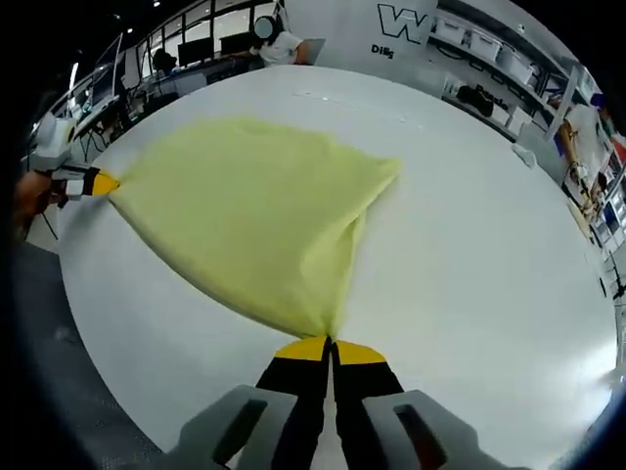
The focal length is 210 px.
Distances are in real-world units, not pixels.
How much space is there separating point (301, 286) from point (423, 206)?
0.153 m

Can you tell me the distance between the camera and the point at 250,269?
0.442ft

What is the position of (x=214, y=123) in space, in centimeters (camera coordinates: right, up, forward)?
(-17.7, 19.5, 25.4)

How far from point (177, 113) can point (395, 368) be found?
24.60 inches

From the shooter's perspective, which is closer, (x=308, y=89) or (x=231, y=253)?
(x=231, y=253)

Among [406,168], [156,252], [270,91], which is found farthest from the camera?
[270,91]

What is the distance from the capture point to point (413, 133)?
313 mm

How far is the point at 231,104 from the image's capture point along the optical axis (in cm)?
34.0

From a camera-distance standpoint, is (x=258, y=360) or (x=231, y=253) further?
(x=231, y=253)

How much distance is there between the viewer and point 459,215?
19.9cm

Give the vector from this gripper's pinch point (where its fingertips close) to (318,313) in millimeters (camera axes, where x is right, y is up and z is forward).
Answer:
(-15, 13, -3)

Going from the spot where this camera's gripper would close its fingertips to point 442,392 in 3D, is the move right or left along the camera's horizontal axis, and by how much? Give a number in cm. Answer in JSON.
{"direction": "right", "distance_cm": 7.2}

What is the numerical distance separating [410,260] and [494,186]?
0.277m

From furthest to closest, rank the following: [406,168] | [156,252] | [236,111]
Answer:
[236,111] > [406,168] > [156,252]

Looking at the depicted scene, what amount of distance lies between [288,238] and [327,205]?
0.149 feet

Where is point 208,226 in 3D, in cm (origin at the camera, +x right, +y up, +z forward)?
(-9.6, 1.5, 15.1)

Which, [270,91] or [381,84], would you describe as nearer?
[270,91]

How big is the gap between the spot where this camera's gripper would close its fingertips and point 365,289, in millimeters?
33

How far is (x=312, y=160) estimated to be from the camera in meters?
0.204

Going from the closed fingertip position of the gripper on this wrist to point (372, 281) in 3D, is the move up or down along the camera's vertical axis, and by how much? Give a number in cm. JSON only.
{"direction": "up", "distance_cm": 2.9}

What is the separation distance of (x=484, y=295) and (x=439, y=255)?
0.204 feet

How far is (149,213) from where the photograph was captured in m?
0.153

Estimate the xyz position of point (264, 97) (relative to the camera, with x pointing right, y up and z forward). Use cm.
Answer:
(-13.6, 33.4, 36.4)

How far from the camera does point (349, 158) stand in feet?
0.691

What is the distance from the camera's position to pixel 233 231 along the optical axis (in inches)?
5.91

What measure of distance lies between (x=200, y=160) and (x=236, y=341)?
208 mm

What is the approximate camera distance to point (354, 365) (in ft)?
0.261
